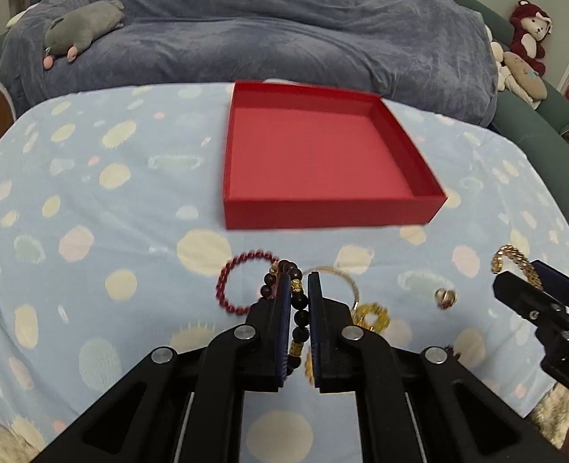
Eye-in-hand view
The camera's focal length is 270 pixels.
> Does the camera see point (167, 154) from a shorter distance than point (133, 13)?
yes
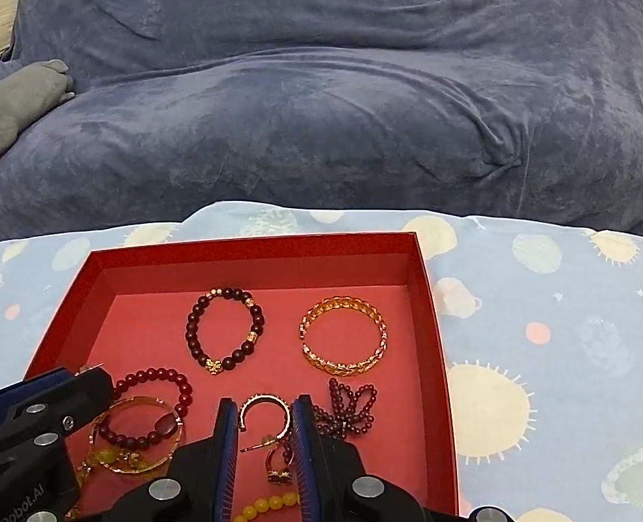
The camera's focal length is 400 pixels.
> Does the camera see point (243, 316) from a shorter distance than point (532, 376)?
no
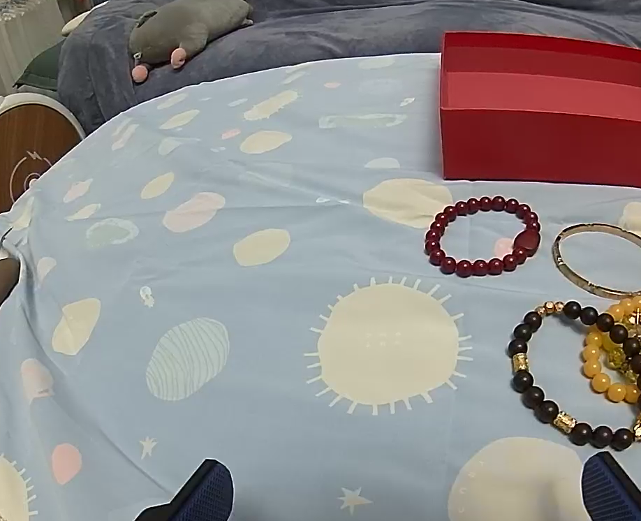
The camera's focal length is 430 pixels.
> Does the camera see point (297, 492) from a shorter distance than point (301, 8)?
yes
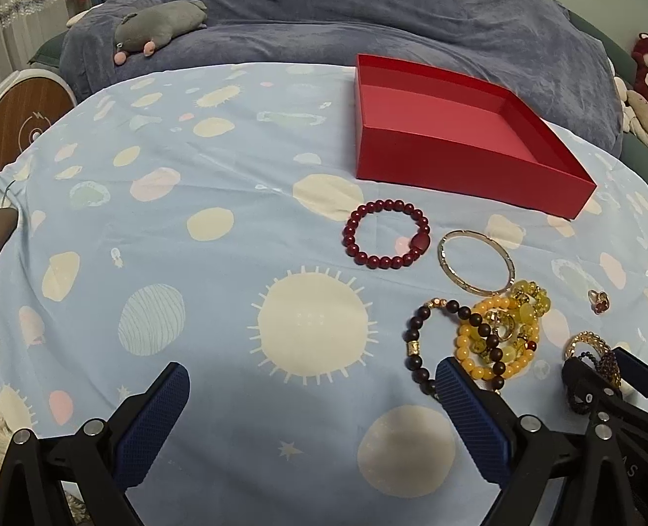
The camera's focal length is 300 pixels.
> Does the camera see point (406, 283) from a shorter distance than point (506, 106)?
yes
